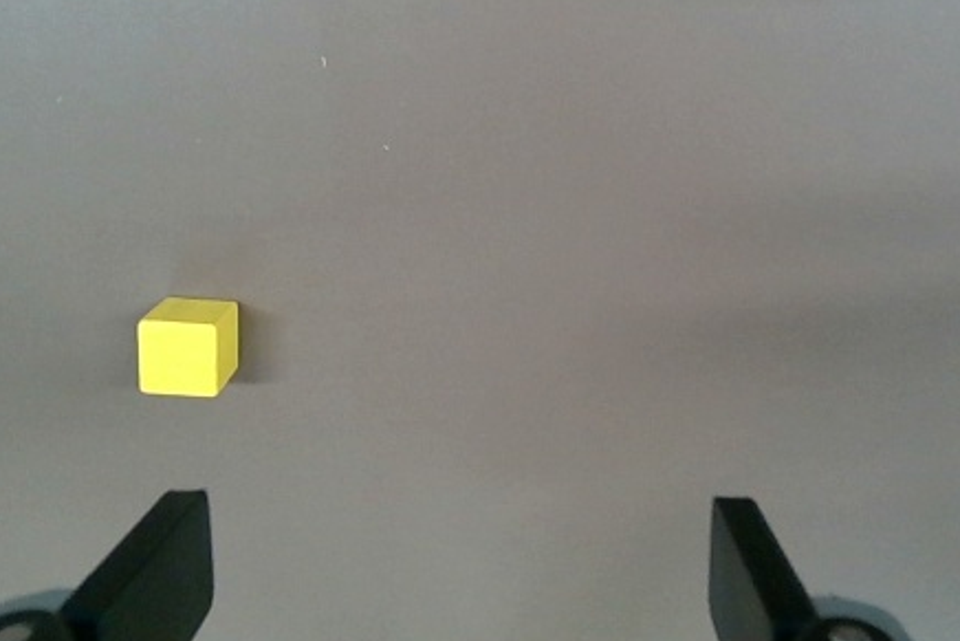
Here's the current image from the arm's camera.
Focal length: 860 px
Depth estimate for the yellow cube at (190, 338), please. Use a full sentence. The camera is separated from the yellow cube at (190, 338) by 0.529 m.
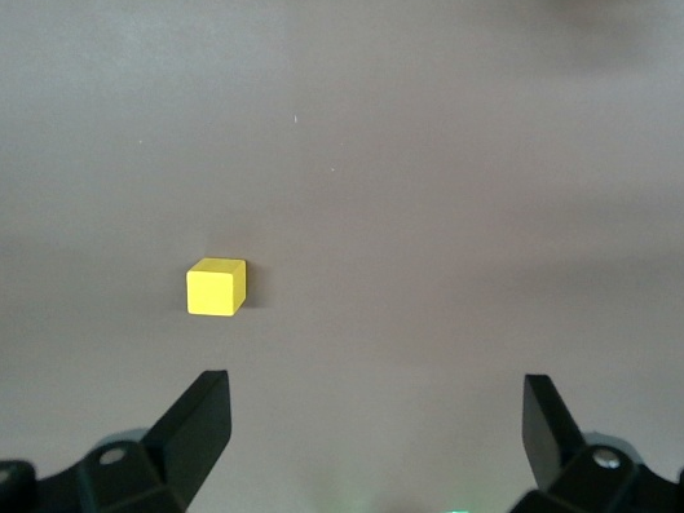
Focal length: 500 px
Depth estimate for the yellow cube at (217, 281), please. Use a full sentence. The camera is separated from the yellow cube at (217, 281) by 0.530 m.
